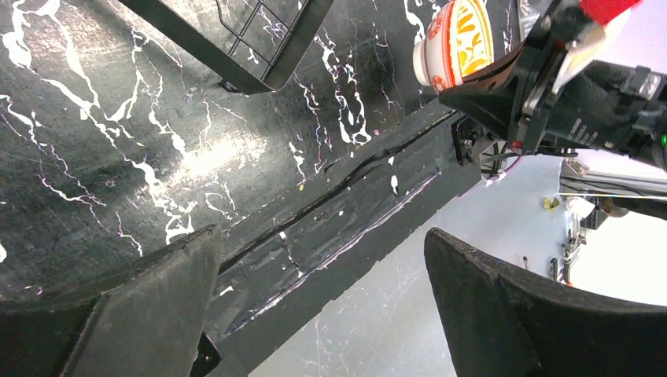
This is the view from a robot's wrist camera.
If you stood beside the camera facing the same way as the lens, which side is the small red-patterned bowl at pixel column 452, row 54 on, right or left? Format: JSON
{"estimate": "right"}
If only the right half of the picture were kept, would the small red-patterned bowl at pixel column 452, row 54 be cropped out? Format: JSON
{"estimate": "no"}
